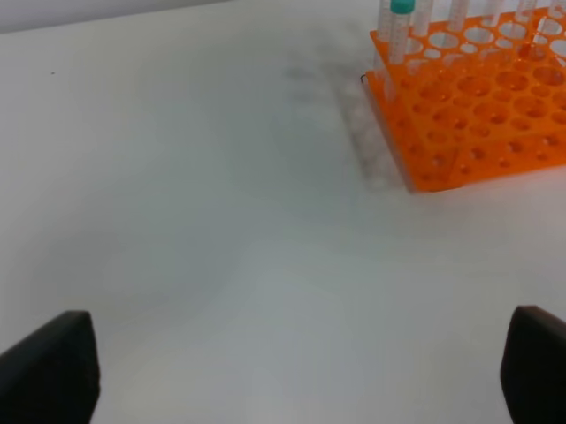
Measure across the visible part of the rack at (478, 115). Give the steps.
Real size ≈ 14.5 cm
Edge pixels: (463, 29), (484, 180)
Size in the image = √((484 - 463)² + (180 - 29)²) = 152 px
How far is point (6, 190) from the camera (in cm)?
46.4
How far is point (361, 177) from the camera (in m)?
0.475
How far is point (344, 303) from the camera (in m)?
0.403
